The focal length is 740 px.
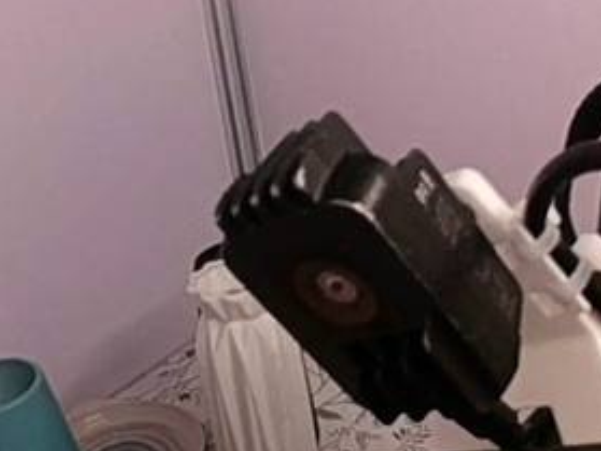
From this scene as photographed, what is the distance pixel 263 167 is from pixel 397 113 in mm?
701

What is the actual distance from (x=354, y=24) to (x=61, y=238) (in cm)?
39.2

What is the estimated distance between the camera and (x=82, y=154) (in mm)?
756

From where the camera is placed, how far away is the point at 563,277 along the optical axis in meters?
0.130

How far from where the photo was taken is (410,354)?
122mm

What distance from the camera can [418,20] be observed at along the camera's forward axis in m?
0.745

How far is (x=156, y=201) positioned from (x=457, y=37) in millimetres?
388

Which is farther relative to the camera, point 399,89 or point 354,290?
point 399,89

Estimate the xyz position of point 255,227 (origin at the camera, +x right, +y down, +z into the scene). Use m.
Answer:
(-0.007, 0.000, 0.118)

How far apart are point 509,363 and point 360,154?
0.145 feet

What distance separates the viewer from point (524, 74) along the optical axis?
69.6 cm

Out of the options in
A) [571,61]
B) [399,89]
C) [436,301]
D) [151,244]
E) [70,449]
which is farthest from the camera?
[151,244]

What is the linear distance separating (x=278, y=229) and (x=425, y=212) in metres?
0.023

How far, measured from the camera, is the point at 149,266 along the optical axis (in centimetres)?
85.3

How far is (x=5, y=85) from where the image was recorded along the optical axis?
0.671 m

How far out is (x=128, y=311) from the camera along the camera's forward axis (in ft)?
2.734

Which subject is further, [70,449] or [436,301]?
[70,449]

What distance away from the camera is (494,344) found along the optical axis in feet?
0.394

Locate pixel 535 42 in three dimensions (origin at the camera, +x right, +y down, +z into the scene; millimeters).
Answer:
(228, -179, 677)

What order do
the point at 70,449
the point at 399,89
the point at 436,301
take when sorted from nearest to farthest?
the point at 436,301 < the point at 70,449 < the point at 399,89

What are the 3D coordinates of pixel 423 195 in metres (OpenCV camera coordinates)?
(0.019, -0.005, 0.116)

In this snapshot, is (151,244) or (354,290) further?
(151,244)

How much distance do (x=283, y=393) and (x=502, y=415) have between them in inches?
16.05
